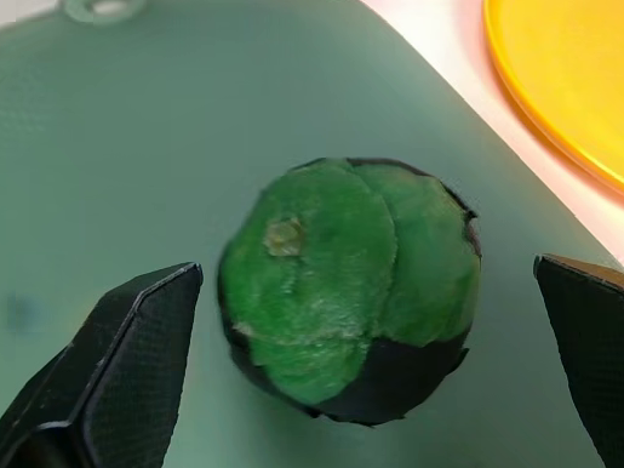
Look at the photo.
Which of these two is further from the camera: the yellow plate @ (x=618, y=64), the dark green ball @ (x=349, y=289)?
The yellow plate
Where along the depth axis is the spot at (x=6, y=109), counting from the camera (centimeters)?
About 18.3 centimeters
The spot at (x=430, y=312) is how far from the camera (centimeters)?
About 9.6 centimeters
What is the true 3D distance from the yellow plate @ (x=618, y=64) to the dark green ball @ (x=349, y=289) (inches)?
About 7.6 inches
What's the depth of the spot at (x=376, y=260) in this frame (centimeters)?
About 9.5 centimeters
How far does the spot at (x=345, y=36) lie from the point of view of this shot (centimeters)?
About 20.9 centimeters
